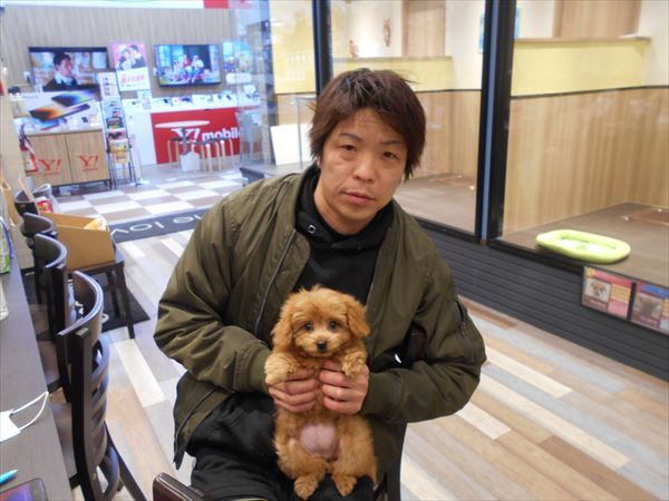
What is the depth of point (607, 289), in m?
2.272
